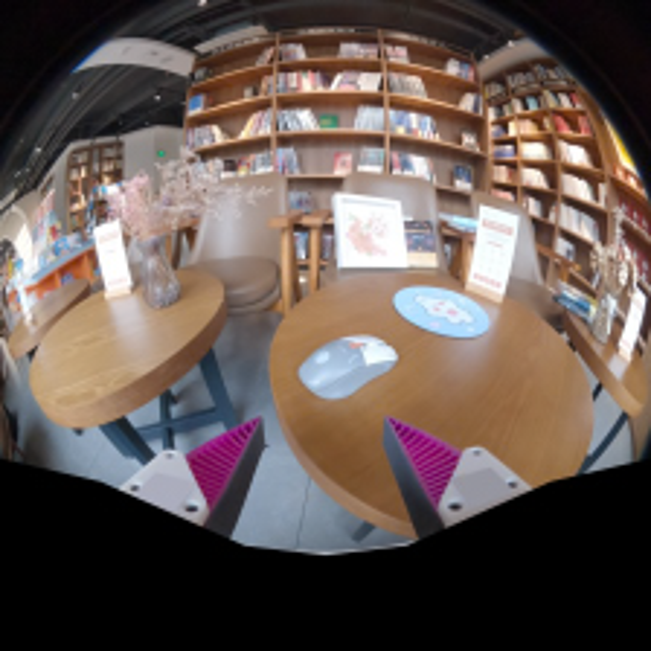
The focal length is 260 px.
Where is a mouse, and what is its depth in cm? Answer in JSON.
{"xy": [338, 370], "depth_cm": 27.8}
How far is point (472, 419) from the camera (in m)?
0.24
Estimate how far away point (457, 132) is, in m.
1.52
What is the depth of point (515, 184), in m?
2.09
